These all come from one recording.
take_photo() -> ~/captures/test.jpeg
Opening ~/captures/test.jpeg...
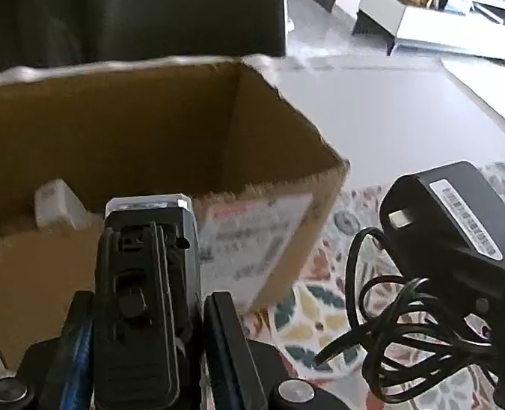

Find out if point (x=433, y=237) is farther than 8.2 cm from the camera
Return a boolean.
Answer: True
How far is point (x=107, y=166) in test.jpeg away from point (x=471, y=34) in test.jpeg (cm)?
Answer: 309.3 cm.
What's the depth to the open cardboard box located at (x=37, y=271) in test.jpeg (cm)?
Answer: 21.3 cm.
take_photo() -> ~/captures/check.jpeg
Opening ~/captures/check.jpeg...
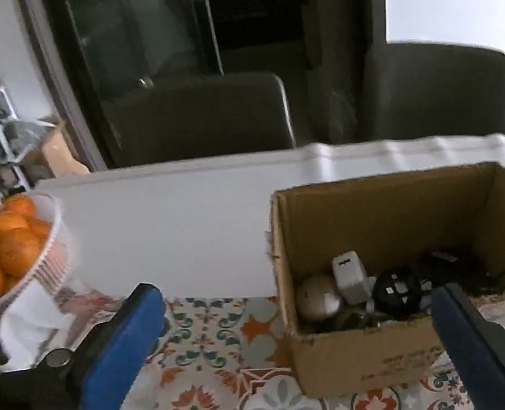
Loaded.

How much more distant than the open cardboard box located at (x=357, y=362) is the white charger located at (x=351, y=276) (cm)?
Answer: 11.0 cm.
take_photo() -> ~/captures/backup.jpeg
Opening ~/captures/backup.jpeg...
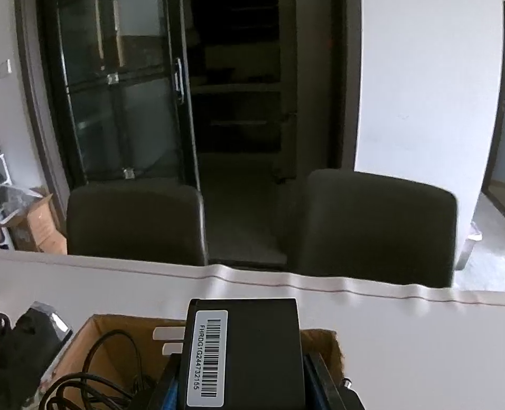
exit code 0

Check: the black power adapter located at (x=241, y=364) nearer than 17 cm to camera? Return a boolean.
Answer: True
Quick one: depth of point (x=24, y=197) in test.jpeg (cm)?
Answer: 34.9 cm.
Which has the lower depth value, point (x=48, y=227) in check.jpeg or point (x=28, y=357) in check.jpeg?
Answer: Point (x=28, y=357) in check.jpeg.
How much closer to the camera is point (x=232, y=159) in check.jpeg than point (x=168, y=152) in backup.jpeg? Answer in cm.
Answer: 91.7 cm.
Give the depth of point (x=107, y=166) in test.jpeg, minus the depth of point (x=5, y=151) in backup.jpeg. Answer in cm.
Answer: -114.9 cm.
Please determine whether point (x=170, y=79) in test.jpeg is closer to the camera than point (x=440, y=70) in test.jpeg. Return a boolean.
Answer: True
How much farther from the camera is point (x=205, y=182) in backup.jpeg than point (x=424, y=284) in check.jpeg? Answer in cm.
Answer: 245.9 cm.
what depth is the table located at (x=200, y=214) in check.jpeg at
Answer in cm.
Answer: 53.9 cm.
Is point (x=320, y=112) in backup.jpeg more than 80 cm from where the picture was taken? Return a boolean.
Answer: True
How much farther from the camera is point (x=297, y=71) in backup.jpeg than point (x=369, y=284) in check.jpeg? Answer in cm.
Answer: 104.3 cm.
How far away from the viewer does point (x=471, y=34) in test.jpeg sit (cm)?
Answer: 274.1 cm.
